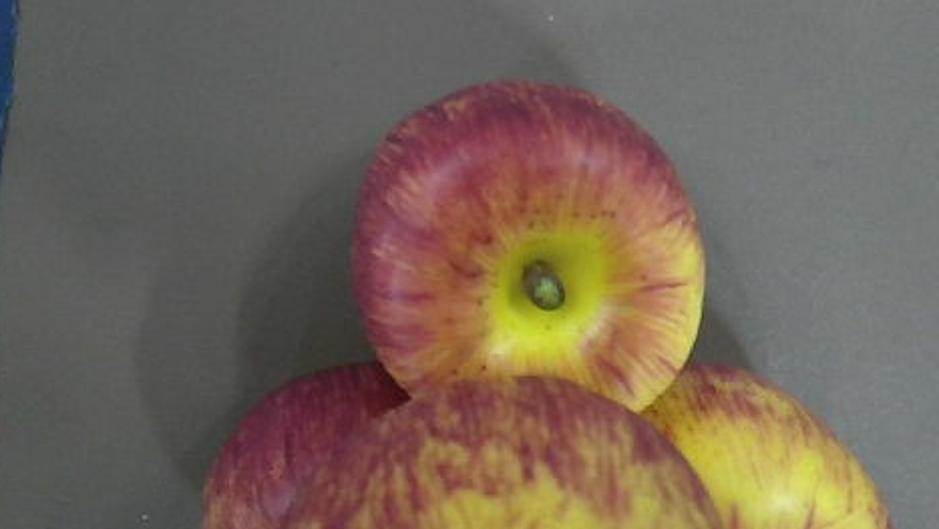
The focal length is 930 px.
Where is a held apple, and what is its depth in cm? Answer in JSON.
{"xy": [497, 523], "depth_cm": 12.2}
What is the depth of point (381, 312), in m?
0.172
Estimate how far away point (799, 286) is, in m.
0.232
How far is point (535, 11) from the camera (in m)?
0.221
